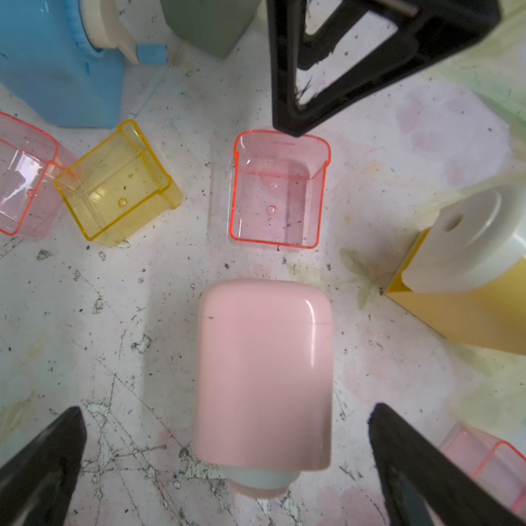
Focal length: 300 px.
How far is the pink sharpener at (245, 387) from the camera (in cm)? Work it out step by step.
Physical size ≈ 5.0 cm
Edges: (197, 386), (331, 391)
Apparent size = √((331 − 197)² + (391 − 386)²) = 134 px
Depth = focal length × physical size ÷ apparent size = 300 × 5.0 ÷ 134 = 11.2 cm
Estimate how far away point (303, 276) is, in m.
0.191
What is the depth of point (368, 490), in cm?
17.3
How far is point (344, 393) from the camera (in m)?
0.181
